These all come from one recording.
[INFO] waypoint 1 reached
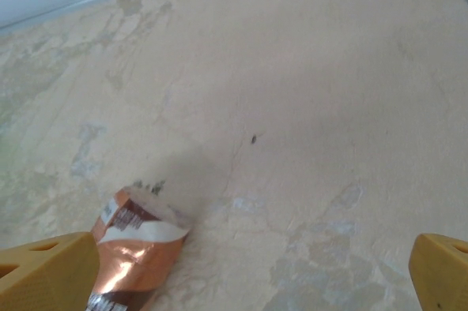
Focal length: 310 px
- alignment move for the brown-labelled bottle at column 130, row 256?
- 7.1 cm left, 7.1 cm down
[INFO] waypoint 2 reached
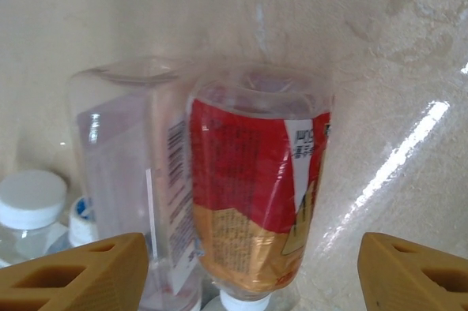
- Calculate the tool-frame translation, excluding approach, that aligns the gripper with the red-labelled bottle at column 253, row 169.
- 0.0 cm left, 1.0 cm up
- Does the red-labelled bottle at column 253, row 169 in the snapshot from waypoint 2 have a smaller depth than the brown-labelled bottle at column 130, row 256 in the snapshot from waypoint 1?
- yes
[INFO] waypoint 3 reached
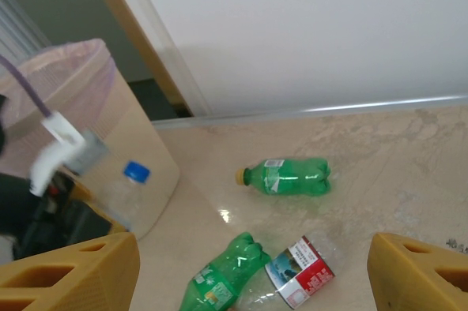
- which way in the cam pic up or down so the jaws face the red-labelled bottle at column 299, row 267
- down
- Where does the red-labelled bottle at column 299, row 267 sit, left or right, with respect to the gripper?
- right
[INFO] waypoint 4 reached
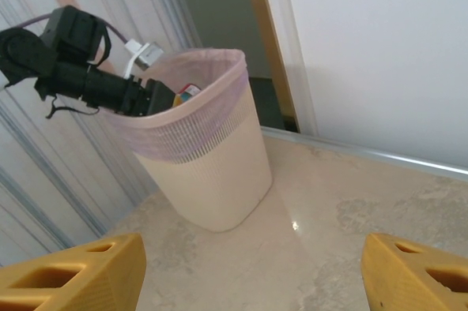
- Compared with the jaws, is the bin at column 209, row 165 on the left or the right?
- left
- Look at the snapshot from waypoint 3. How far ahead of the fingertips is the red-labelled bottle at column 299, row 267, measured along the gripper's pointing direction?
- about 19.2 cm
